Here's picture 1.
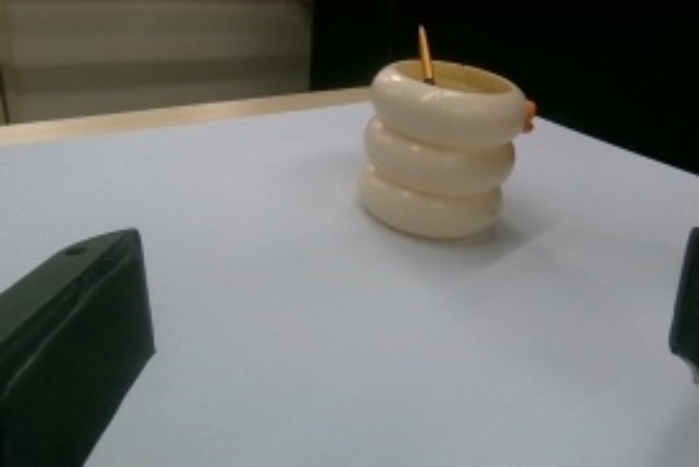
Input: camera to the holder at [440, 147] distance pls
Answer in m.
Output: About 0.333 meters.
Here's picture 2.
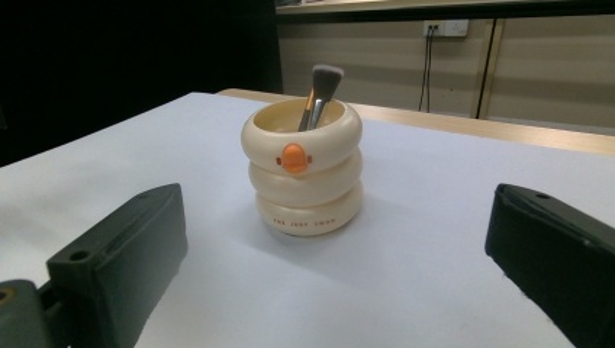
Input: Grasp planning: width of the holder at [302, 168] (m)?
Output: About 0.094 meters, judging by the image.
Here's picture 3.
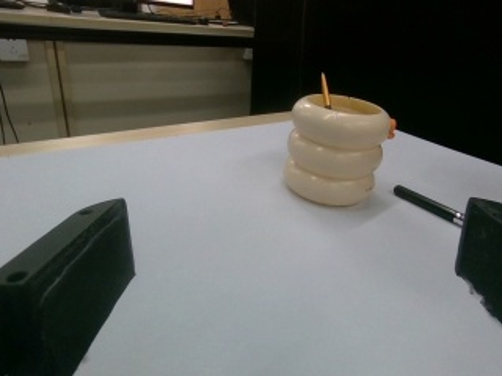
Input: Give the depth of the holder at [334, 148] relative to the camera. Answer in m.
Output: 0.332 meters, roughly.
